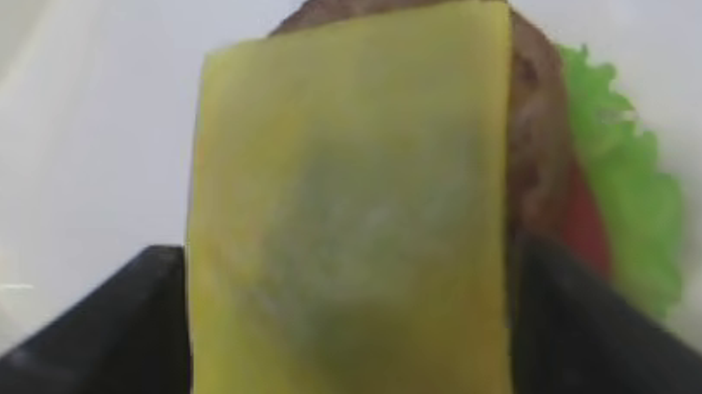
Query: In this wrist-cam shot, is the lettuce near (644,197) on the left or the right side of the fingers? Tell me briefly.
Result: Easy: right.
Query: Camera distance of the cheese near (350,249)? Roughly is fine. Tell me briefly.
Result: The depth is 17 cm.
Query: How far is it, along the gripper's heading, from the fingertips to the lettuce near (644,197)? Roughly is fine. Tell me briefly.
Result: 3 cm from the fingertips.
